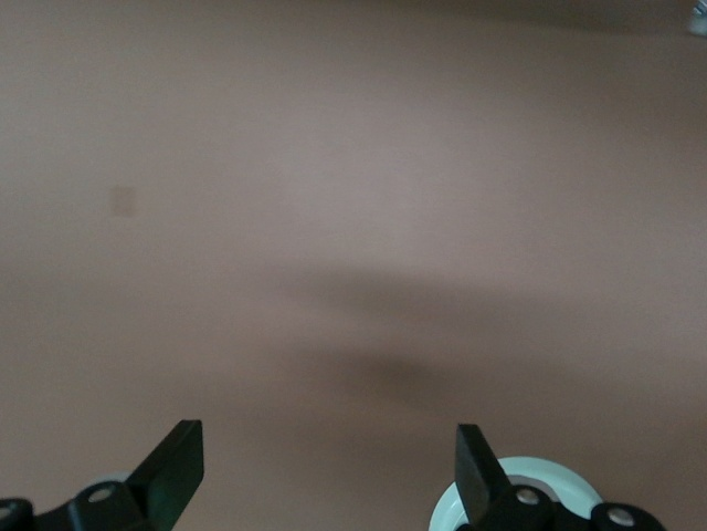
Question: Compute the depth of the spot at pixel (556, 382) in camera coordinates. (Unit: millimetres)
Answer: The camera is 404 mm from the spot at pixel (556, 382).

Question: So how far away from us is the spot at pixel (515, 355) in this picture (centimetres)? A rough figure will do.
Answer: 40 cm, roughly.

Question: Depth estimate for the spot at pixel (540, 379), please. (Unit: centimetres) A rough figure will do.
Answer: It's about 40 cm away.

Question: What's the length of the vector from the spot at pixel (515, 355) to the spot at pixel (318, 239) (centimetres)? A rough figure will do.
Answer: approx 22 cm

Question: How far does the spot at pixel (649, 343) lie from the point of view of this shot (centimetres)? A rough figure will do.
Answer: Its depth is about 39 cm.

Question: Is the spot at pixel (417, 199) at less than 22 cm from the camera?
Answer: No.

